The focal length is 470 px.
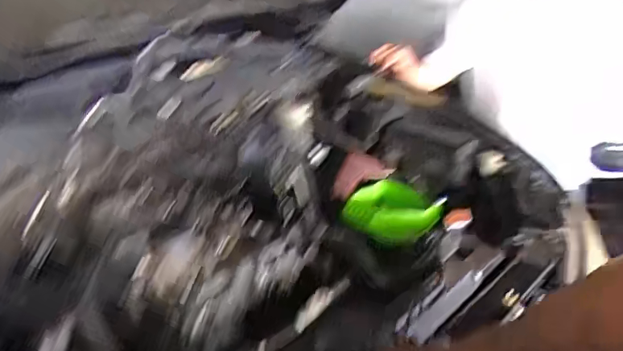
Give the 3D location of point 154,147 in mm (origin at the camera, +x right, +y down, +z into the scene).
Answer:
(-389, -69, 1157)

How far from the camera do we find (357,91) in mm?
1281

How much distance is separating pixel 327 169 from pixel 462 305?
0.661 meters

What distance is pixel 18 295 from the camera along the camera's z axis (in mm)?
957

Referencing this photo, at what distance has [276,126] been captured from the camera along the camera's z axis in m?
1.366

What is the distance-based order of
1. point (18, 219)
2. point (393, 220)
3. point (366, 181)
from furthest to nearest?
1. point (366, 181)
2. point (393, 220)
3. point (18, 219)

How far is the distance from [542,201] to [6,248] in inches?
50.32

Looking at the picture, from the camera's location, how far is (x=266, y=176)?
4.000 feet

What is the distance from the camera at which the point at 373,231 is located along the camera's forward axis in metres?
1.158

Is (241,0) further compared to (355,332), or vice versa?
(241,0)

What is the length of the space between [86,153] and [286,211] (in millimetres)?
456

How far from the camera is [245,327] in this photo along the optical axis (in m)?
0.752

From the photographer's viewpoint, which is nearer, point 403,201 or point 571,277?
point 571,277

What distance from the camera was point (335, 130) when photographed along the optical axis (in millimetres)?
1322

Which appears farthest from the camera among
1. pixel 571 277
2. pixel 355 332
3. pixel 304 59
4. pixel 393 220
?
pixel 304 59

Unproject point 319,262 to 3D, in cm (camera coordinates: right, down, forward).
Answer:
(1.5, 17.1, 92.8)

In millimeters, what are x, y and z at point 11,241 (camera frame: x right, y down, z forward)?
(-609, 133, 952)

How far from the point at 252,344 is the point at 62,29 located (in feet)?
2.224

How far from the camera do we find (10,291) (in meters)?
0.953

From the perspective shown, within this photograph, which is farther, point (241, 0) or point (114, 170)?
point (241, 0)

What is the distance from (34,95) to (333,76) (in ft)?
2.361

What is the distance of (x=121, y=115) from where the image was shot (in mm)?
1048

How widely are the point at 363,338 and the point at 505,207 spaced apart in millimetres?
768
